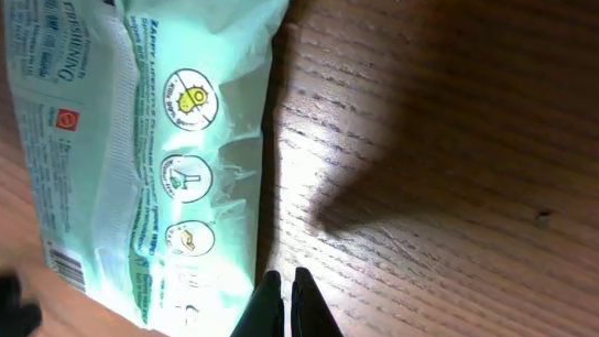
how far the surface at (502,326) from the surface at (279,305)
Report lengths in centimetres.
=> 6.8 cm.
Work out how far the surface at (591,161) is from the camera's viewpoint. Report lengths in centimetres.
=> 7.9 cm.
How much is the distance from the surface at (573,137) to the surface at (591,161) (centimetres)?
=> 0.7 cm.
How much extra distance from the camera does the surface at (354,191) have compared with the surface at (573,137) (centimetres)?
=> 2.0 cm.
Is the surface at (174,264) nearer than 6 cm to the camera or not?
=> No.
